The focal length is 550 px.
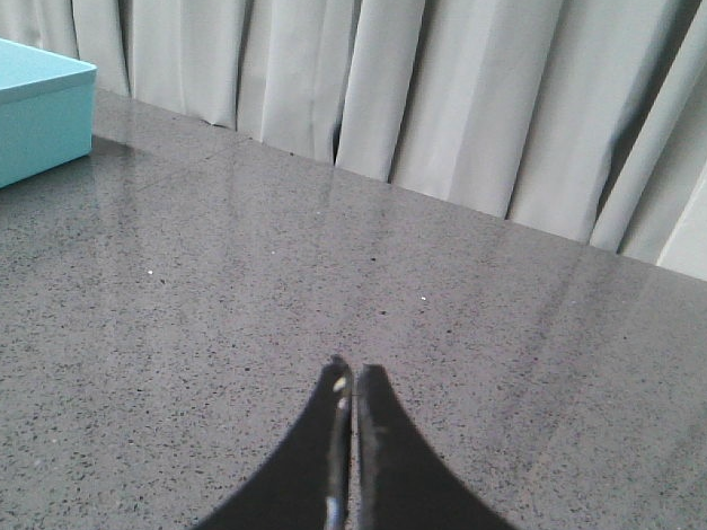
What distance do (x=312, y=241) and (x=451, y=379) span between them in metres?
0.22

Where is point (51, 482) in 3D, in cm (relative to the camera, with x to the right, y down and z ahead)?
(-16.6, 11.9, 31.0)

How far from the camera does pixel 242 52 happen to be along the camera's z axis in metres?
0.77

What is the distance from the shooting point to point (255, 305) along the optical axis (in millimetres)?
475

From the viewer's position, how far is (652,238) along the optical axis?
0.69 metres

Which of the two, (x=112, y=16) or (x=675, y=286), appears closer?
(x=675, y=286)

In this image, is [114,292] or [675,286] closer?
[114,292]

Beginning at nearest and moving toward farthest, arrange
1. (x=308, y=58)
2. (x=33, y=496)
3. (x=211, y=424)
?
(x=33, y=496) → (x=211, y=424) → (x=308, y=58)

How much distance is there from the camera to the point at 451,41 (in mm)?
667

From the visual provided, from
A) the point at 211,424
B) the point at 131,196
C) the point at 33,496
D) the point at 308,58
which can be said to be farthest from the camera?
the point at 308,58

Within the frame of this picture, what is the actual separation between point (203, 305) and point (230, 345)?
0.06 meters

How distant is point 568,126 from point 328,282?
364 mm

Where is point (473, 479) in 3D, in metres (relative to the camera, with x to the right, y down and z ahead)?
(0.077, 0.139, 0.362)

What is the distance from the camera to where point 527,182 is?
2.341 feet

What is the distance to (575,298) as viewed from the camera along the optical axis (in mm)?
587

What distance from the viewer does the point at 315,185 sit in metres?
0.71

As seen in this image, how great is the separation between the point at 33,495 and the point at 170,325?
15.6 cm

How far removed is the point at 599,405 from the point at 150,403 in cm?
33.9

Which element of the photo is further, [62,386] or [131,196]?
[131,196]

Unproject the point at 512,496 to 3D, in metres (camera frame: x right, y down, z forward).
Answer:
(0.101, 0.147, 0.356)

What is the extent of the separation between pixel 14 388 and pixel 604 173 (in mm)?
633

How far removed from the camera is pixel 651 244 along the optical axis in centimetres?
69.4

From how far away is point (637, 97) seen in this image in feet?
2.03
